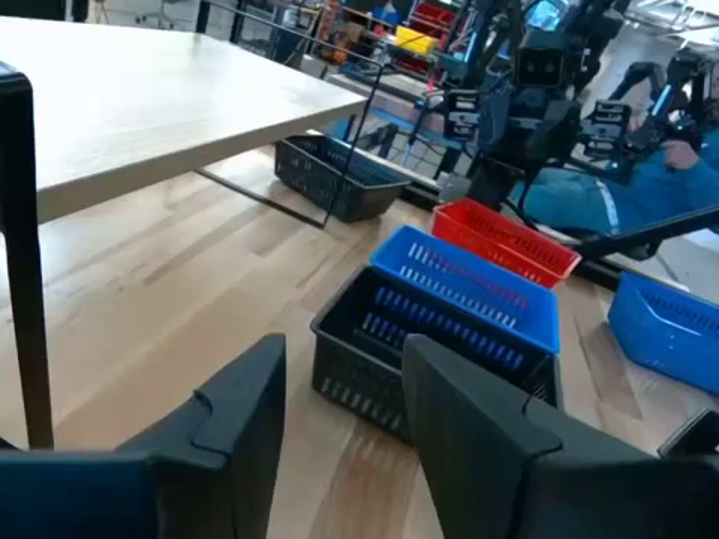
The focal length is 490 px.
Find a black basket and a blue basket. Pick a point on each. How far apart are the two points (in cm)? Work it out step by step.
Black basket: at (307, 174), depth ~ 59.6 cm
Blue basket: at (683, 337), depth ~ 47.0 cm
Difference across the image ~ 41.2 cm
Depth difference = 59.6 - 47.0 = 12.6 cm
Total distance = sqrt(difference across the image**2 + depth difference**2) = sqrt(41.2**2 + 12.6**2) = 43.1 cm
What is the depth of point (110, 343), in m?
0.303
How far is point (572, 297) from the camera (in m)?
0.606
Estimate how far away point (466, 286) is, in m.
0.463
